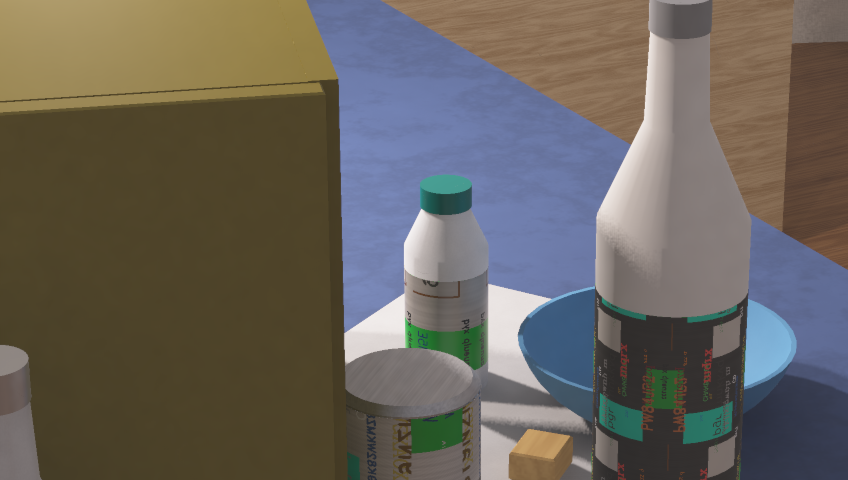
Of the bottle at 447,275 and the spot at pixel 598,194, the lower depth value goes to the bottle at 447,275.
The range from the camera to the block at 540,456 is 138 cm.
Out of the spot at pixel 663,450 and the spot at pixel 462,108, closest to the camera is the spot at pixel 663,450.
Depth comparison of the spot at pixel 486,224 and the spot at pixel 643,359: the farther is the spot at pixel 486,224.
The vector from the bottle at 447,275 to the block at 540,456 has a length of 13 cm.
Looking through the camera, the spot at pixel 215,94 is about 106 cm away.
